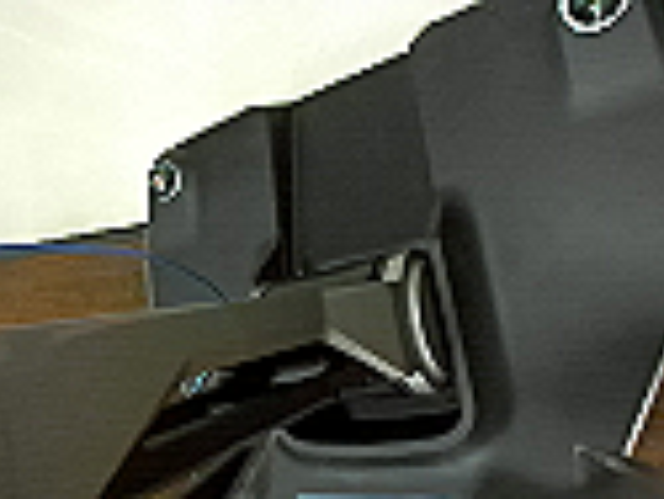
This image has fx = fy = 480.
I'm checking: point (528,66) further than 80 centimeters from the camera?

No.

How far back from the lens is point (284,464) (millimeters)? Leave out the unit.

497

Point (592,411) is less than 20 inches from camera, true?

Yes.

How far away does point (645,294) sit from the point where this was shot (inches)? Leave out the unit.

14.0

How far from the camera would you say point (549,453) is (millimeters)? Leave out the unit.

372

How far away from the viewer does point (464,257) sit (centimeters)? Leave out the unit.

42.8

